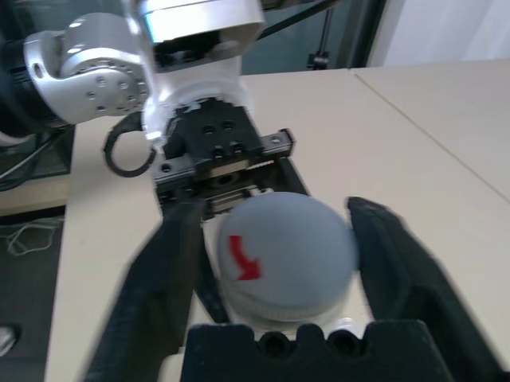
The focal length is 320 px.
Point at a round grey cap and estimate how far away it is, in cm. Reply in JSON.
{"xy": [279, 259], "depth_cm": 10.6}
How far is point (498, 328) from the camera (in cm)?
31.6
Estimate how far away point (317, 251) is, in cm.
10.5
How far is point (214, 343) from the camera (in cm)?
6.1
